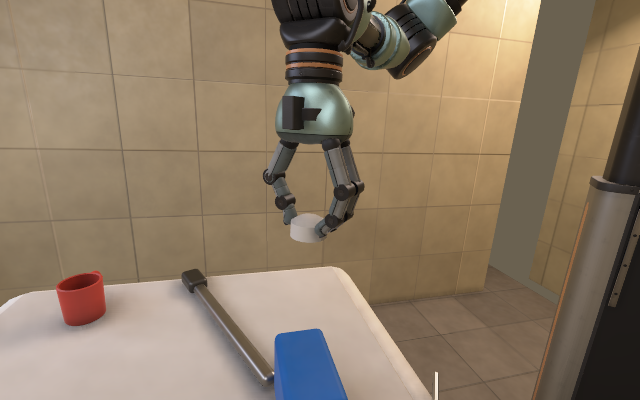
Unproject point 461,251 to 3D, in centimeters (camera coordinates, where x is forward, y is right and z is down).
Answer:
(188.7, 87.7, 31.9)

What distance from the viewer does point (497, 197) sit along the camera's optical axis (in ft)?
6.059

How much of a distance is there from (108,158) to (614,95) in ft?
8.445

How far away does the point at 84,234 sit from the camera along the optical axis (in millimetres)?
1334

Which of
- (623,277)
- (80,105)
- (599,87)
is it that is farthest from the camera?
(599,87)

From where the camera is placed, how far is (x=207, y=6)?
1228 mm

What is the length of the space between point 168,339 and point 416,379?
1.222ft

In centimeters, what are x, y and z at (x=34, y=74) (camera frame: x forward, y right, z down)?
(114.8, -107.7, -47.3)

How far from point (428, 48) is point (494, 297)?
1.912 metres

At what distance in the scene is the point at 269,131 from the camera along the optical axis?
55.69 inches

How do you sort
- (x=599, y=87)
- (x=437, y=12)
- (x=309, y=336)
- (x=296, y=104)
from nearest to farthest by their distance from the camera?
(x=296, y=104), (x=309, y=336), (x=437, y=12), (x=599, y=87)

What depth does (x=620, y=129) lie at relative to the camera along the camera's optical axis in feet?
1.866

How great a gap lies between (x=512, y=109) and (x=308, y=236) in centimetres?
183.5

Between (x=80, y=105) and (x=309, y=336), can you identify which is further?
(x=80, y=105)

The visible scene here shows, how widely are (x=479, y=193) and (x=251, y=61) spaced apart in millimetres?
1448

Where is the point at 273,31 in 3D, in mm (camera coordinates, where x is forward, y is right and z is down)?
(1310, -200, -725)

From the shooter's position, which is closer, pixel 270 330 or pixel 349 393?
pixel 349 393

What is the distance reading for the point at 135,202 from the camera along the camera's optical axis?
1.352 m

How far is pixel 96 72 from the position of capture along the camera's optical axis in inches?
47.00

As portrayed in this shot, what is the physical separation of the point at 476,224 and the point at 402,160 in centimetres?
67.3

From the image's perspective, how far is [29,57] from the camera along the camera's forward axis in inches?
44.55

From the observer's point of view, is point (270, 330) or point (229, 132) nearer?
point (270, 330)

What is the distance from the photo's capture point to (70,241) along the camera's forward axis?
1.328m
